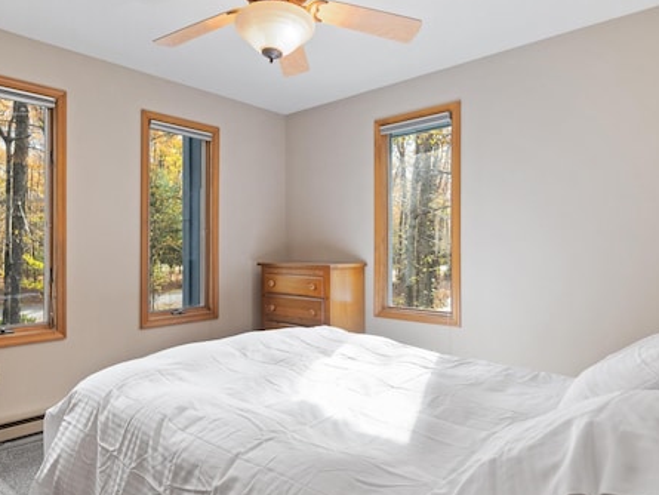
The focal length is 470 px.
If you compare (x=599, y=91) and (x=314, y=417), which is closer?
(x=314, y=417)

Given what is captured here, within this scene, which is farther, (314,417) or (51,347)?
(51,347)

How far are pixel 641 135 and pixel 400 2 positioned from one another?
1499mm

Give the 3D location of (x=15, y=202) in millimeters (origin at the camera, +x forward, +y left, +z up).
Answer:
(2764, 1972, 283)

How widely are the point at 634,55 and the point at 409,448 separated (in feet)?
8.50

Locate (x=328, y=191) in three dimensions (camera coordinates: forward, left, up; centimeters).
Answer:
(413, 3, 49)

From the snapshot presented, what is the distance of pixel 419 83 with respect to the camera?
3.55 m

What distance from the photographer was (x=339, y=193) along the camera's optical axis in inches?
159

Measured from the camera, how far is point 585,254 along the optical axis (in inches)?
113

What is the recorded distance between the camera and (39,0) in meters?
2.30

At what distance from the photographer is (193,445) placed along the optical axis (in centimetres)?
125

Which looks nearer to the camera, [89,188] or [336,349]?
[336,349]

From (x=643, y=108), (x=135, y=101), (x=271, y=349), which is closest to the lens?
(x=271, y=349)

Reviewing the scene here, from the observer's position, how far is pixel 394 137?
12.5ft

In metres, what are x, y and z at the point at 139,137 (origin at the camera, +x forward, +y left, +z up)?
(3.29, 1.39, 0.81)

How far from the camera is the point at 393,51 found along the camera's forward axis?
3083 millimetres

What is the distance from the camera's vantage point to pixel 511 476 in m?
0.90

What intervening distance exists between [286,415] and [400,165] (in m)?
2.73

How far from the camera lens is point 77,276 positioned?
296 cm

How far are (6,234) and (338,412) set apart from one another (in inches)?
96.9

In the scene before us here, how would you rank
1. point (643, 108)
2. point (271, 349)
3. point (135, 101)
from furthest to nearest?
point (135, 101) > point (643, 108) > point (271, 349)

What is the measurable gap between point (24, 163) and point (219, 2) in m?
1.61

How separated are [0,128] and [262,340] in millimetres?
2113
